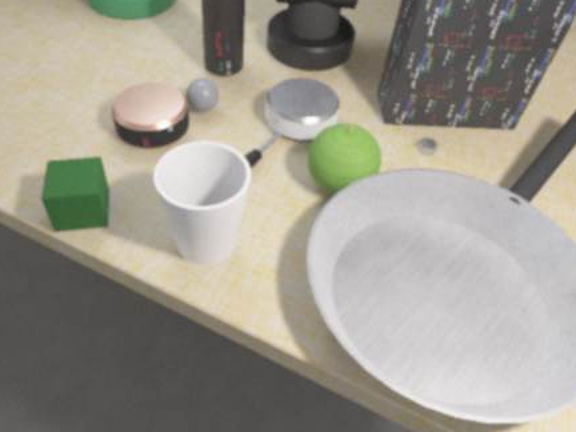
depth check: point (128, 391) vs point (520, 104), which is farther Point (128, 391)
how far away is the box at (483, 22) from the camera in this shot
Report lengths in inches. 20.2 inches
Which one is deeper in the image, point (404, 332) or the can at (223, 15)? The can at (223, 15)
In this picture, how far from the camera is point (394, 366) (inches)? 16.0 inches
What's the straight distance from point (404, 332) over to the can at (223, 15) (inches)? 15.9 inches
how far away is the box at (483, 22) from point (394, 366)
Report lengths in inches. 13.7 inches
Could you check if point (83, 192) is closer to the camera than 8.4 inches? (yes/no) No
